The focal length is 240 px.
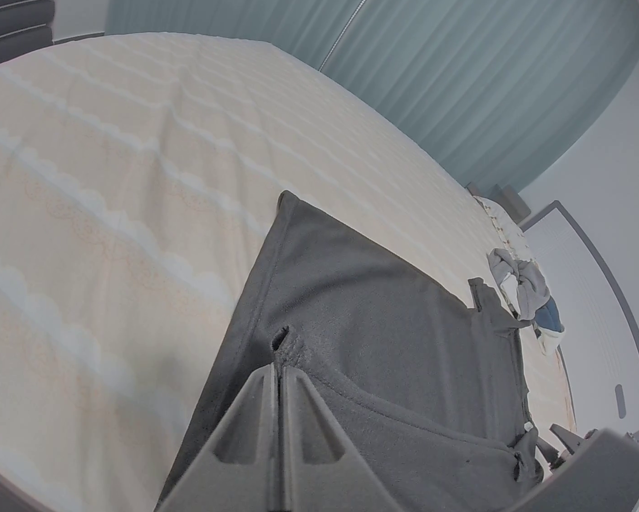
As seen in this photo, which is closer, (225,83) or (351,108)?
(225,83)

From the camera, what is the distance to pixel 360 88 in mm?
1269

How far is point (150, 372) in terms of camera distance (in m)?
0.095

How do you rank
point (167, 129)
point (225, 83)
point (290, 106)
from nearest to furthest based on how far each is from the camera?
1. point (167, 129)
2. point (225, 83)
3. point (290, 106)

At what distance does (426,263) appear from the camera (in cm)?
35.9

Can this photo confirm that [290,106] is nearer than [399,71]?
Yes

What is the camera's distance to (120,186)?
13.2 centimetres

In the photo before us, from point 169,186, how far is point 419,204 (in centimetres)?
48.4

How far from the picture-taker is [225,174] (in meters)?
0.205

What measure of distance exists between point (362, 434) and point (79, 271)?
0.207m

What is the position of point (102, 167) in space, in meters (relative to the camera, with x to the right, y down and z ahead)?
(-0.166, -0.070, 0.128)

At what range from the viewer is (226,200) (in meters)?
0.189

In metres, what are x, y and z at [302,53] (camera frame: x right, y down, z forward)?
(-0.053, -1.199, 1.132)

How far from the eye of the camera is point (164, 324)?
11.2 centimetres

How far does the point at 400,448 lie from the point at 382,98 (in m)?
1.637

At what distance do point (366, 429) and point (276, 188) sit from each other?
0.745 ft

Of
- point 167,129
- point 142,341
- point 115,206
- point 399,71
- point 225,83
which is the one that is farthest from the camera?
point 399,71

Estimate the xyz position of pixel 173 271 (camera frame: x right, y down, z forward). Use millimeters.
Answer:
(-92, 11, 130)

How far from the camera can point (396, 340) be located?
21.2 centimetres

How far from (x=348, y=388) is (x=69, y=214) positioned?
22.4 cm

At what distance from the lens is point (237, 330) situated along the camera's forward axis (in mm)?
133

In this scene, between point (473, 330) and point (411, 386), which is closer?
point (411, 386)

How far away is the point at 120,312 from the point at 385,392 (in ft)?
0.631
